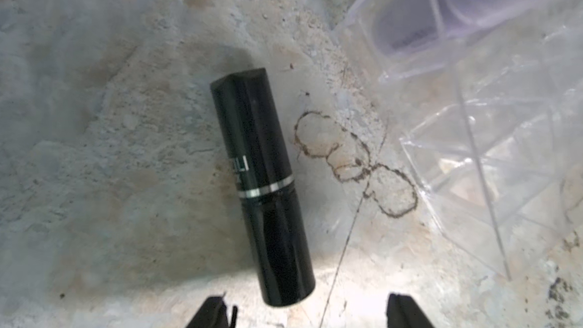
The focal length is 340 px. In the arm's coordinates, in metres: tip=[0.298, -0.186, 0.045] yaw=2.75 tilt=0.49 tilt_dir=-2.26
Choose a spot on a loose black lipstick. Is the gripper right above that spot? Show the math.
Loose black lipstick: at (260, 188)
Where the gripper would land: (299, 278)
Offset right in the picture ~ -0.014 m
Offset up in the picture ~ 0.030 m
Picture right, in the arm's axes = (cos(yaw), sin(yaw)) = (cos(2.75), sin(2.75)) = (-0.924, 0.382)
Picture up, in the arm's axes = (-sin(yaw), cos(yaw)) = (-0.382, -0.924)
Move = offset right * picture right + offset up * picture up = -0.014 * (-0.924, 0.382) + 0.030 * (-0.382, -0.924) = (0.001, -0.033) m
New position = tip + move = (0.298, -0.186) + (0.001, -0.033) = (0.299, -0.219) m
Distance to move = sqrt(0.001**2 + (-0.033)**2) = 0.033 m
Lined up (within 0.02 m)? 0.033 >= 0.02, so no
